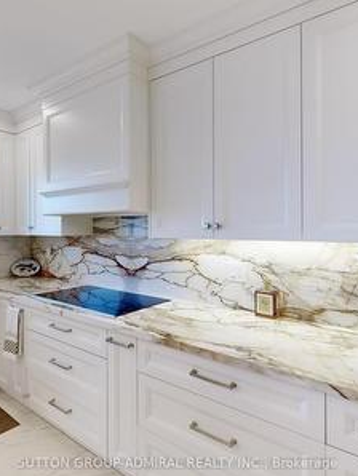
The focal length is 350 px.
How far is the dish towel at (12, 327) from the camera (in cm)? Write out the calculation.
Edges: (12, 305), (11, 355)
True size: about 34.4 cm
Size in the image = sqrt((12 - 11)^2 + (355 - 305)^2) = 50 px
Depth = focal length * true size / size in the image = 350 * 34.4 / 50 = 240.8 cm
